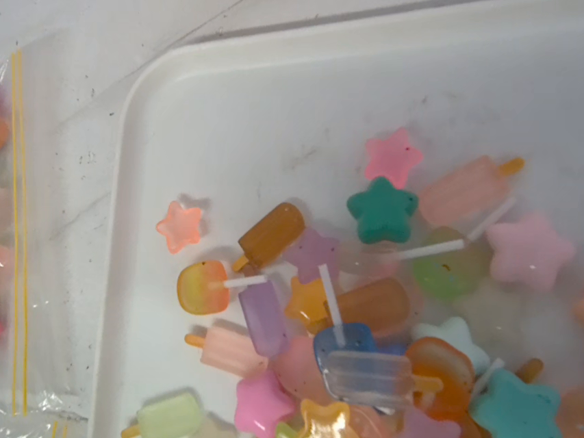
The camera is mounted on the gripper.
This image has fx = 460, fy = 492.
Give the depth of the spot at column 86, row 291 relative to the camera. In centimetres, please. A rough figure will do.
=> 21 cm
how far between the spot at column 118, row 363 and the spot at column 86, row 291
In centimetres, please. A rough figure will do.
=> 4 cm
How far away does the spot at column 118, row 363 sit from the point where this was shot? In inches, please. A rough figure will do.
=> 8 in
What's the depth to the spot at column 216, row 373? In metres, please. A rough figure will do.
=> 0.19 m
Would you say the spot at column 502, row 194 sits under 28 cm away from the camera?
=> Yes
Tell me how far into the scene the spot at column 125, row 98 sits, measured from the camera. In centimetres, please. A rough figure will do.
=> 22 cm
